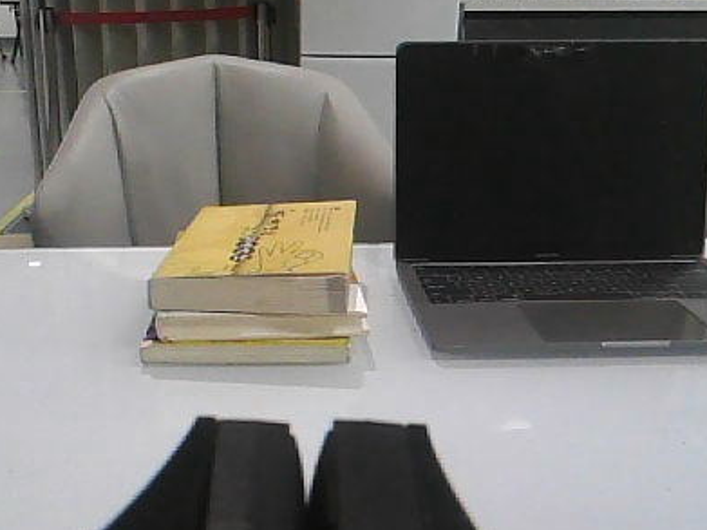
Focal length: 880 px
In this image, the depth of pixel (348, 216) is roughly 31in.
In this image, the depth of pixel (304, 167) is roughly 48in.
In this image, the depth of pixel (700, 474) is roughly 21in.
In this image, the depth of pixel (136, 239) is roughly 46in.
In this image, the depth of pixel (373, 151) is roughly 47in.
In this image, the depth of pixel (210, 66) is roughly 49in.
